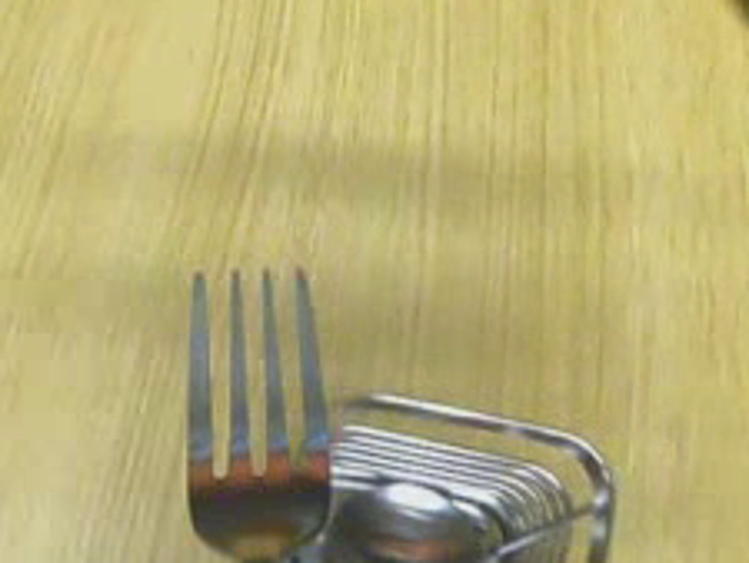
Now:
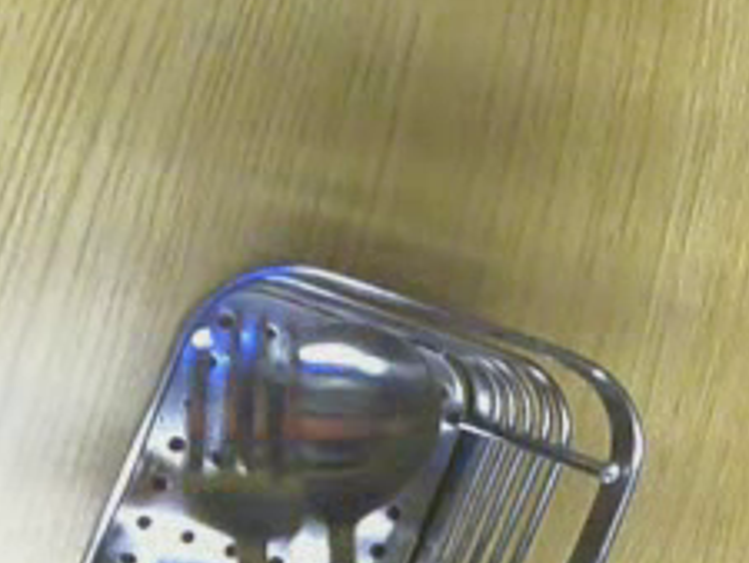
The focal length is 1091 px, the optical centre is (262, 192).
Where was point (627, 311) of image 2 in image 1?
[615, 464]
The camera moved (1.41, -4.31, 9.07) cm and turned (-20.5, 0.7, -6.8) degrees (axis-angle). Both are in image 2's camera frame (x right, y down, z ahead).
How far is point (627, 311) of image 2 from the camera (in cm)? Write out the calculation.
Same point in image 1: (615, 464)
Lens distortion: too large to triangulate
Depth ≈ 26.1 cm
